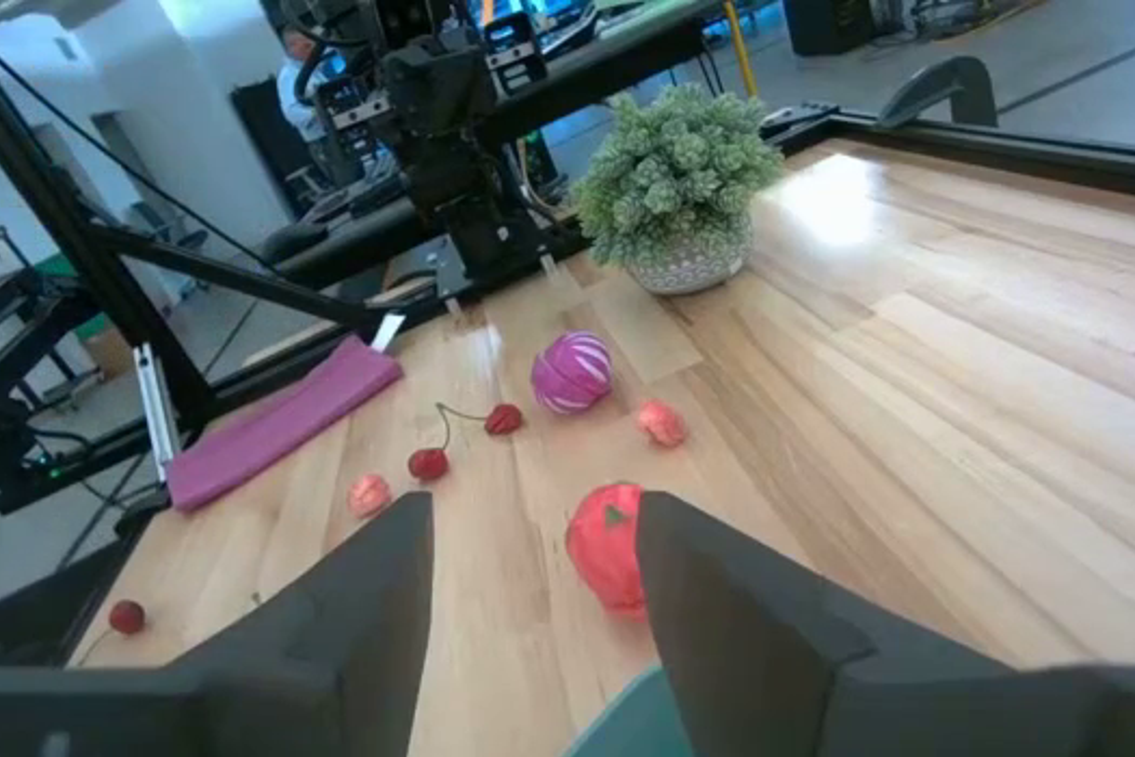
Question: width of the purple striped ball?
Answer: 5.5 centimeters

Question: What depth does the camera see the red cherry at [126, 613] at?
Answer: 46.1 centimeters

